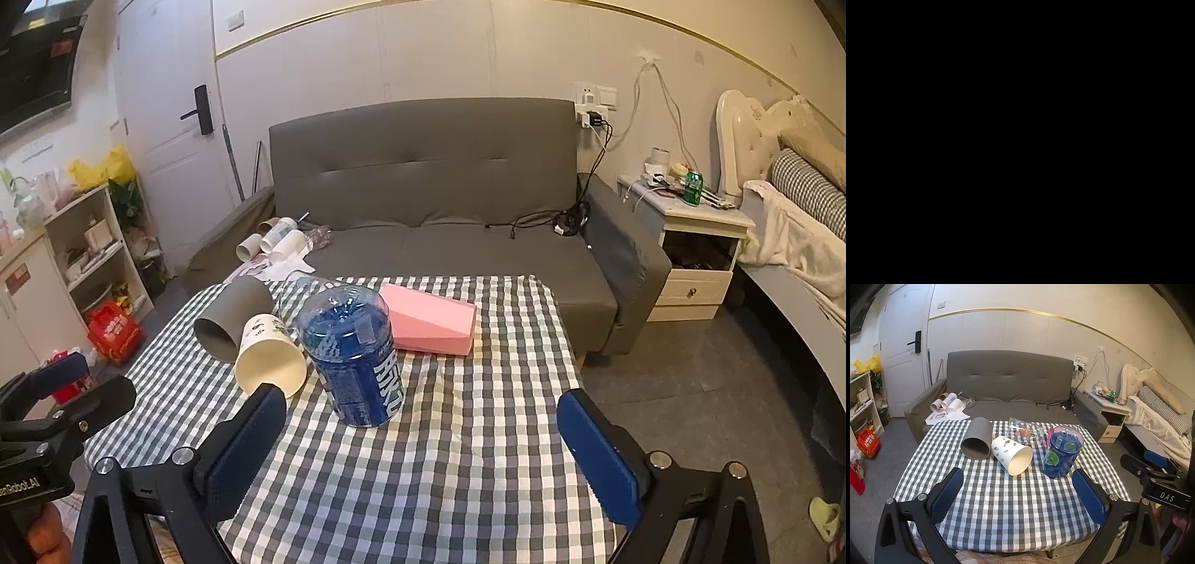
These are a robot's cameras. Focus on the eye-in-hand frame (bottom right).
the checked tablecloth at <1001, 501> camera range (inches): 9.1
measured distance the checked tablecloth at <1001, 501> to the grey sofa at <1007, 387> (inches): 39.9
viewer distance to the spot at pixel <972, 455> (inches): 12.6
the grey sofa at <1007, 387> depth estimate (inches): 43.4
